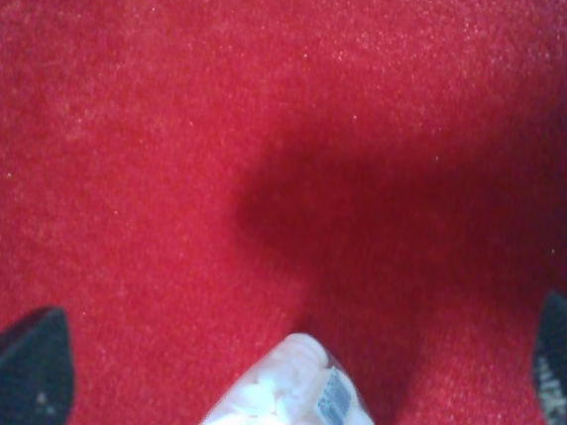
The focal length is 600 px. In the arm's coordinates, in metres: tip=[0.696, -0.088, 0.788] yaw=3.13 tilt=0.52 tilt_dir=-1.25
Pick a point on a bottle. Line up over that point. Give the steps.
Bottle: pixel (290, 389)
Spot straight below the gripper: (329, 315)
Error right in the image: about -0.003 m
Error up in the image: about -0.009 m
Image right, in the arm's axes = (cos(yaw), sin(yaw)) = (cos(3.13), sin(3.13)) = (-1.000, 0.012)
Image up, in the arm's axes = (-sin(yaw), cos(yaw)) = (-0.012, -1.000)
Move = error right * image right + error up * image up = -0.003 * (-1.000, 0.012) + (-0.009) * (-0.012, -1.000) = (0.003, 0.009) m
Goal = tip + move = (0.696, -0.088) + (0.003, 0.009) = (0.699, -0.079) m
Distance to move = sqrt(0.003^2 + 0.009^2) = 0.009 m
Already lined up (within 0.02 m)? 0.009 < 0.02, so yes
